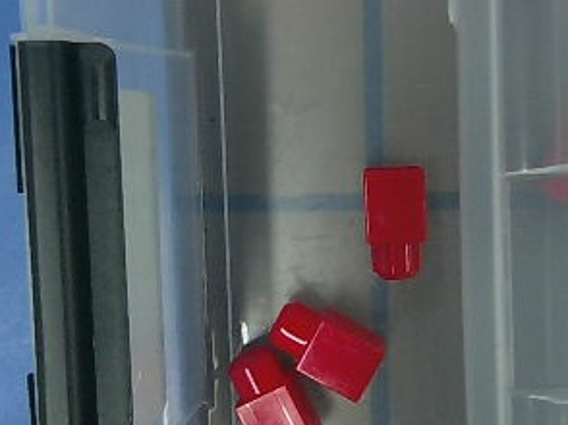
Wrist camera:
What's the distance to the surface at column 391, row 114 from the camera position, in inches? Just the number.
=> 18.8
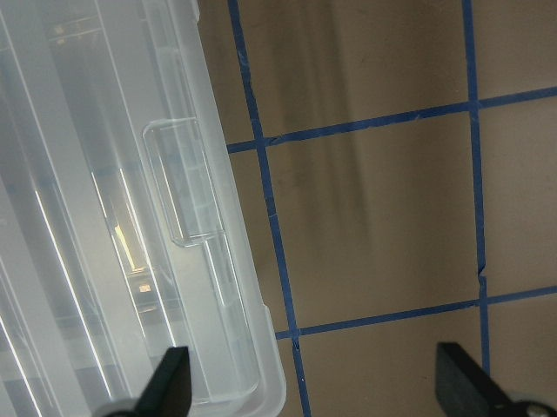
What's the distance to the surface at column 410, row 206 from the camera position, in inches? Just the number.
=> 18.5
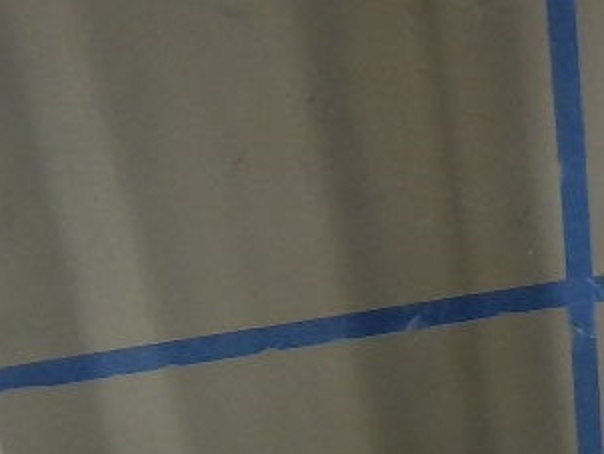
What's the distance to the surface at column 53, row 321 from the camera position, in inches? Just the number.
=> 12.9
